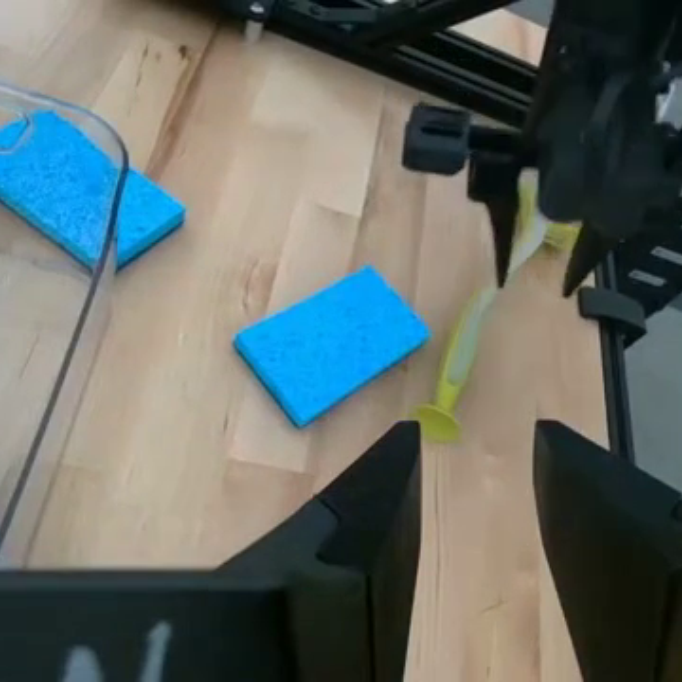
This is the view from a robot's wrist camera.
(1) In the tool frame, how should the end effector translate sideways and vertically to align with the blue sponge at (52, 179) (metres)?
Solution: It's 0.220 m left and 0.027 m up.
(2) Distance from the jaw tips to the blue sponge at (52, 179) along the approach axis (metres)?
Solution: The blue sponge at (52, 179) is 0.255 m ahead.
